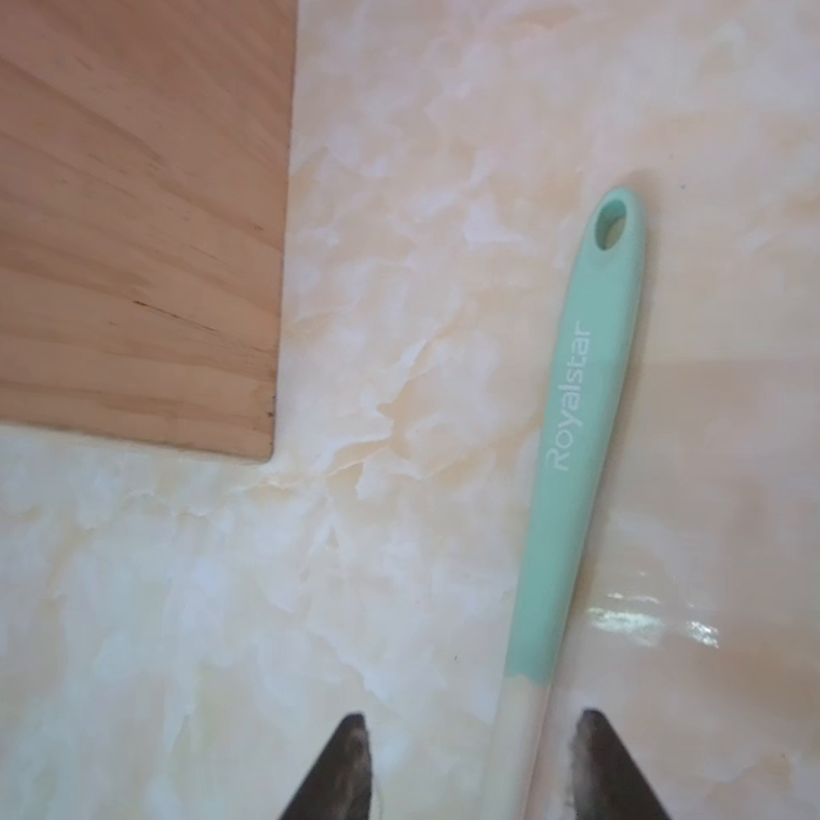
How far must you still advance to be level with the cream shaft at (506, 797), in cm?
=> 2.3 centimetres more.
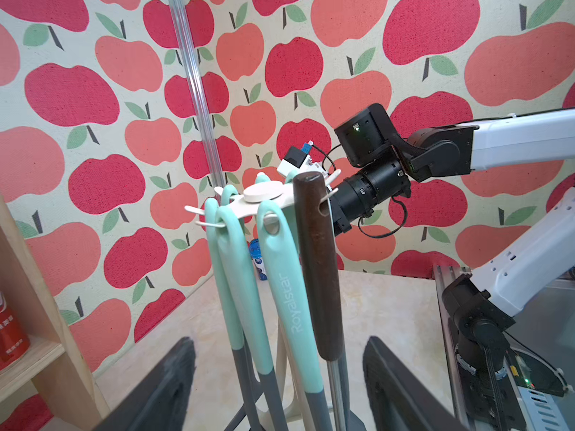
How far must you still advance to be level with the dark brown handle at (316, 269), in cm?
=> 4.4 centimetres more.
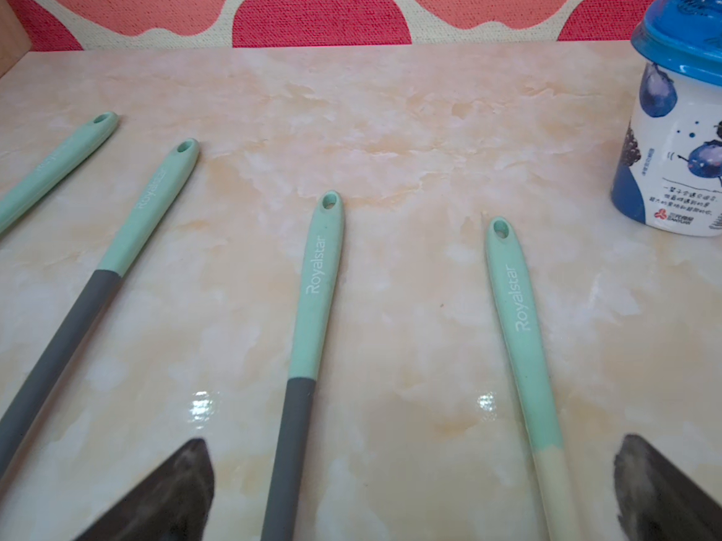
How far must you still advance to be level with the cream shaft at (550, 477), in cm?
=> 3.5 centimetres more.
